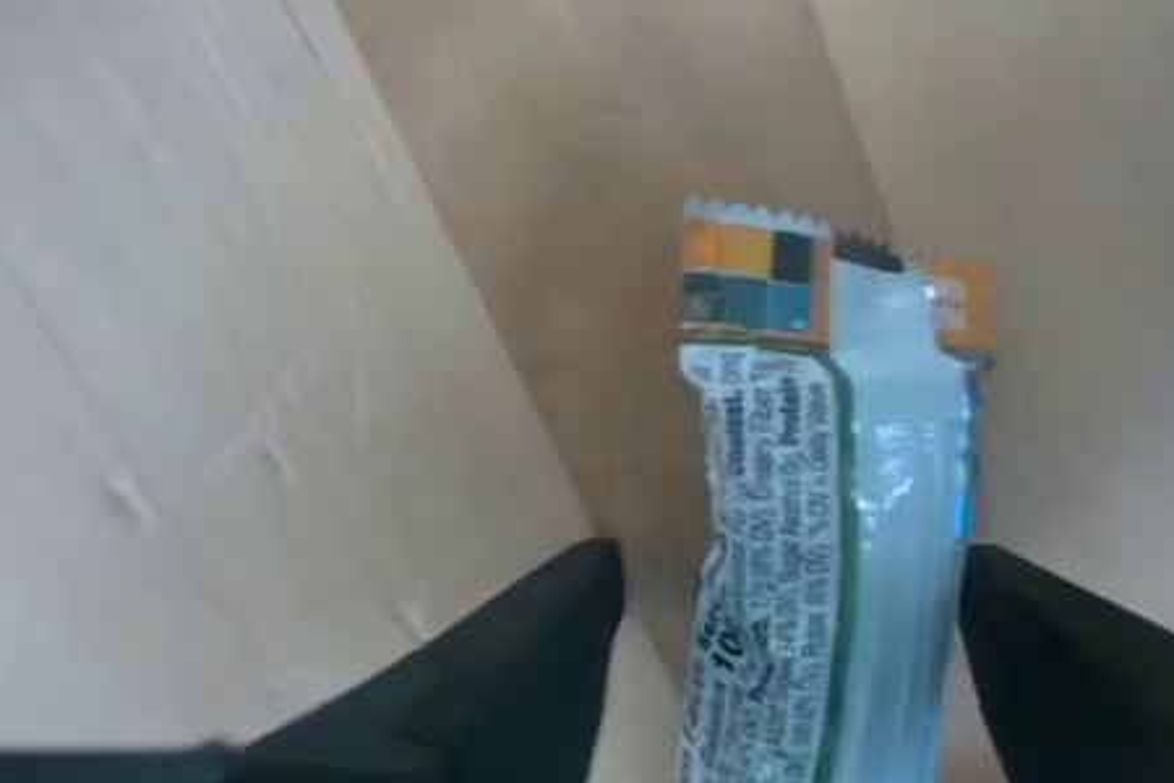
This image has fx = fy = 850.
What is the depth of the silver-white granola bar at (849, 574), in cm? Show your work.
Physical span ≈ 2.6 cm
Opposite edges: (702, 568), (958, 579)
Apparent span = √((958 − 702)² + (579 − 568)²) = 256 px
Depth = focal length × physical span / apparent span = 850 × 2.6 / 256 = 8.6 cm
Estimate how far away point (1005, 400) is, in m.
0.106
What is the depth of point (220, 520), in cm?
9.9
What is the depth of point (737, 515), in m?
0.081
